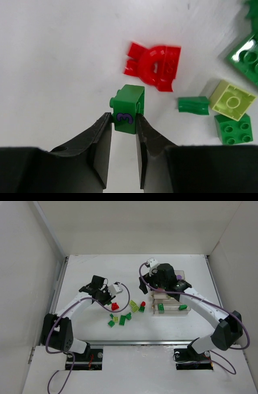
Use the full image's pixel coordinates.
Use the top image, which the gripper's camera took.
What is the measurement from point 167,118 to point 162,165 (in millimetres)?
177

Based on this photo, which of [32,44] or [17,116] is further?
[17,116]

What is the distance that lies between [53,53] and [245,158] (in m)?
0.22

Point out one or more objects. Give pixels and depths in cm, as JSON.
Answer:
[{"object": "small dark green brick", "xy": [128, 109], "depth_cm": 13.4}]

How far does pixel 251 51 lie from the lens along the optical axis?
16.4 centimetres

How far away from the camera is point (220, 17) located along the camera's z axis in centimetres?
16.8

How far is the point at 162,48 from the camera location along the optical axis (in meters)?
0.17

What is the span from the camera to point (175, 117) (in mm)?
211

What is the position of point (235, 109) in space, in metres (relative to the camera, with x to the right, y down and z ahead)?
(0.111, 0.013, 0.176)

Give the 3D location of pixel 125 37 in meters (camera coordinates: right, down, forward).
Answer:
(-0.004, -0.065, 0.189)

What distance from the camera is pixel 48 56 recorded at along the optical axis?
0.21 metres

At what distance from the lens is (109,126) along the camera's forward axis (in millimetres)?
128

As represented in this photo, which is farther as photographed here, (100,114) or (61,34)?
(100,114)

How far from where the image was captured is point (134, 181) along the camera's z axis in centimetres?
25.8

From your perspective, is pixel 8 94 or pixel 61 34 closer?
pixel 61 34

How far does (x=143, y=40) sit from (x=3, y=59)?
0.18 m

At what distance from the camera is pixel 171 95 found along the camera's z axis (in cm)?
20.3
